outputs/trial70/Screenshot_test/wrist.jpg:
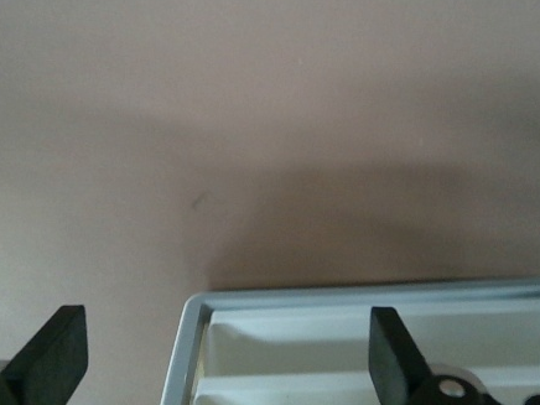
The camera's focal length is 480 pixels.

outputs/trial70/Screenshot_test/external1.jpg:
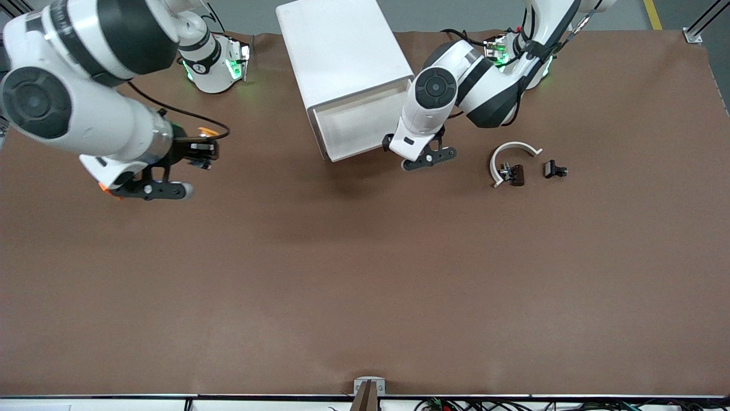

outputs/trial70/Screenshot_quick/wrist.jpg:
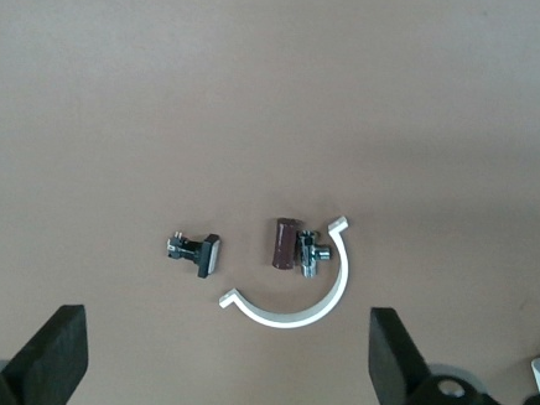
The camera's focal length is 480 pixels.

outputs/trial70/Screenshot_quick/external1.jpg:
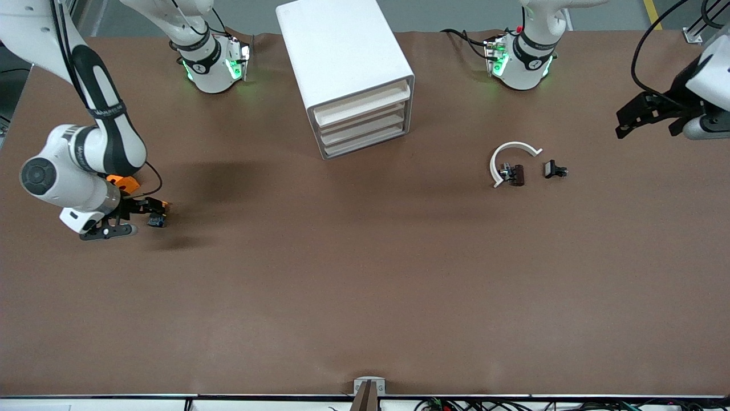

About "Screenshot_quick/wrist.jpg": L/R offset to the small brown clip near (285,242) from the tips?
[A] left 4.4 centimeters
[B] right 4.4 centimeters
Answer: B
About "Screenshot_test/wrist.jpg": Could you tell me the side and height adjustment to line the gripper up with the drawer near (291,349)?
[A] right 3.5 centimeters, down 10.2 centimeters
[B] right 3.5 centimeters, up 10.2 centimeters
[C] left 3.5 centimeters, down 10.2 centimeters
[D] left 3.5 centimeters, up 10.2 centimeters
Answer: A
